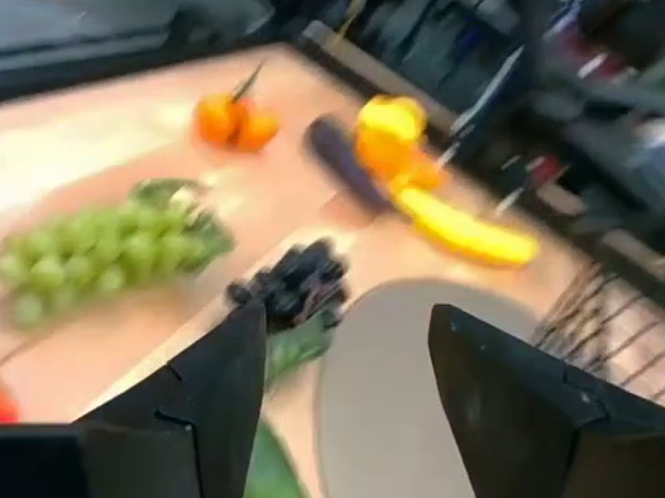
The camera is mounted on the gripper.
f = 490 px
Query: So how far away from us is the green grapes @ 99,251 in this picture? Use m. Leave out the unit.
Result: 0.265
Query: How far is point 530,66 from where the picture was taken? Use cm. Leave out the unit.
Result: 53.8
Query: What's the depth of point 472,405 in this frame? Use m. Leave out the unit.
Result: 0.082
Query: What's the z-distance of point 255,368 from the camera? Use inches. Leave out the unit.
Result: 3.7
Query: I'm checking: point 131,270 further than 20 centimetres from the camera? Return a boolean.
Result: True
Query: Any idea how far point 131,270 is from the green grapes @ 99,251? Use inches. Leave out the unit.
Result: 1.2
